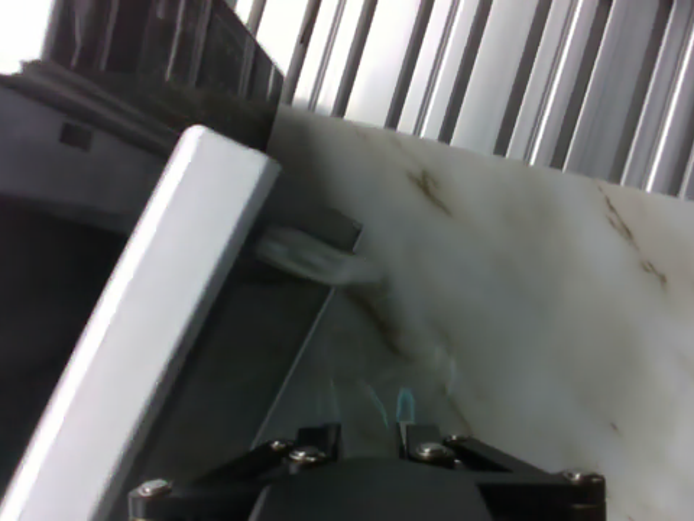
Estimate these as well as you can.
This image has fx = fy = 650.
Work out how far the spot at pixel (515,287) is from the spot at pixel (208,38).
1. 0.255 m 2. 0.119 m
1. 0.255 m
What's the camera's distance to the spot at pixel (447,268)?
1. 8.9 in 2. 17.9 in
2. 17.9 in
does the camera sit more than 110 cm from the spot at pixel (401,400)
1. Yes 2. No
2. No
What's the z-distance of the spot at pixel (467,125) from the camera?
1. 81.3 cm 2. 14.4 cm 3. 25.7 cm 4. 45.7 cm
4. 45.7 cm
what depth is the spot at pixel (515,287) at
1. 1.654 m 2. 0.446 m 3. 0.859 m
2. 0.446 m
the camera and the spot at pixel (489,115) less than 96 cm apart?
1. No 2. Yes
2. Yes
